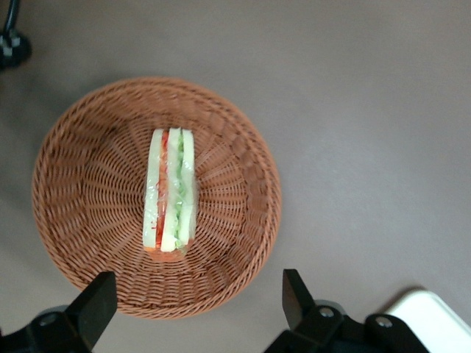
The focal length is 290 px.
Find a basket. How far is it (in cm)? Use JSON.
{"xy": [89, 177], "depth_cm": 37.4}
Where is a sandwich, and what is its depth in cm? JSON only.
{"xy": [169, 192], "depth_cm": 29.4}
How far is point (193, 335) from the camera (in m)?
0.425
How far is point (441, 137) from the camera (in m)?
0.388
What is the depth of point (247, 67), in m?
0.369
